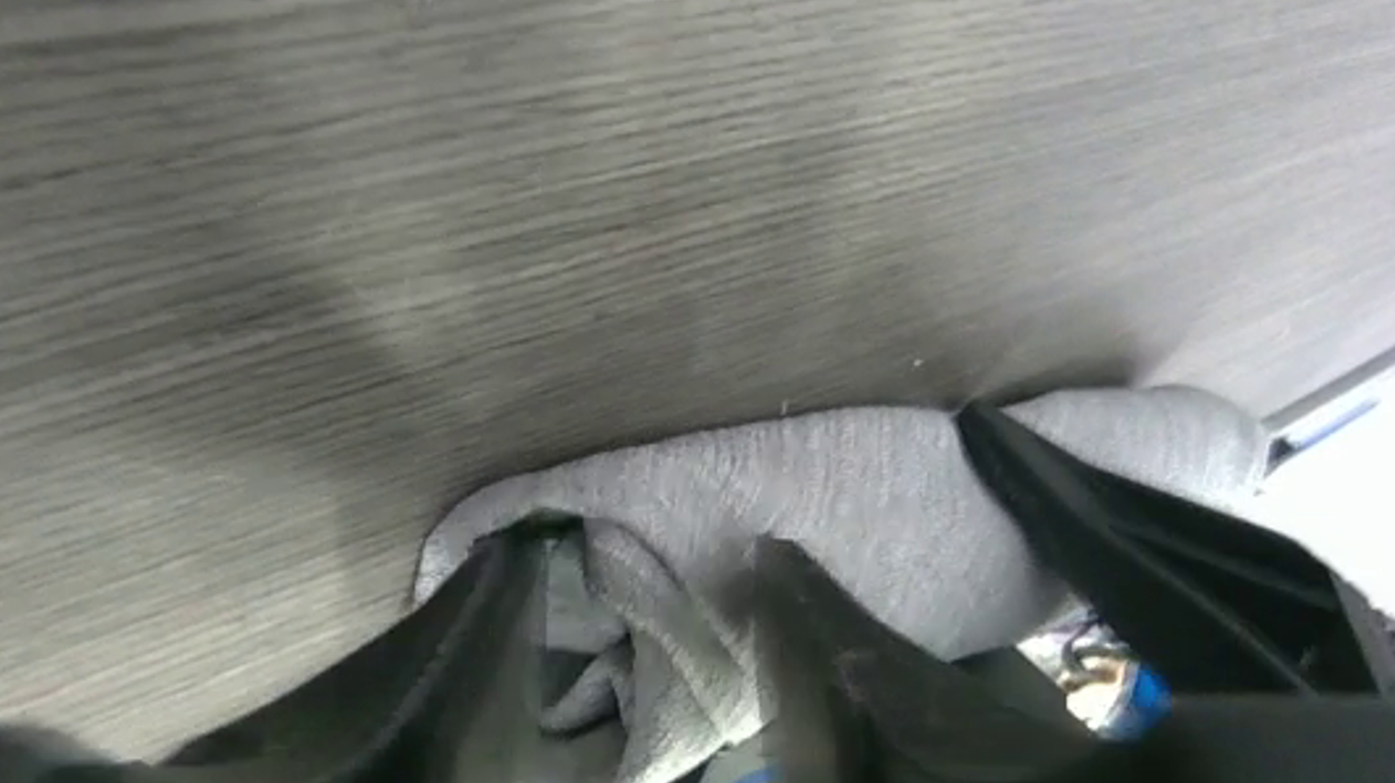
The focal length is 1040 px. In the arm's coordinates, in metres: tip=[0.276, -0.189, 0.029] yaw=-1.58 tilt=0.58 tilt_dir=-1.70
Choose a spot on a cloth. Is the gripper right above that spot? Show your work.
Cloth: at (873, 490)
Where the gripper would land: (618, 506)
Offset right in the picture ≈ 0.049 m
Offset up in the picture ≈ -0.029 m
Picture right, in the arm's axes = (cos(yaw), sin(yaw)) = (cos(-1.58), sin(-1.58)) = (-0.009, -1.000)
Picture up, in the arm's axes = (-sin(yaw), cos(yaw)) = (1.000, -0.009)
Move = offset right * picture right + offset up * picture up = 0.049 * (-0.009, -1.000) + (-0.029) * (1.000, -0.009) = (-0.029, -0.049) m
Goal = tip + move = (0.276, -0.189) + (-0.029, -0.049) = (0.247, -0.238) m
Distance to move = sqrt((-0.029)^2 + (-0.049)^2) = 0.057 m
Lined up (within 0.02 m)? 0.057 >= 0.02, so no
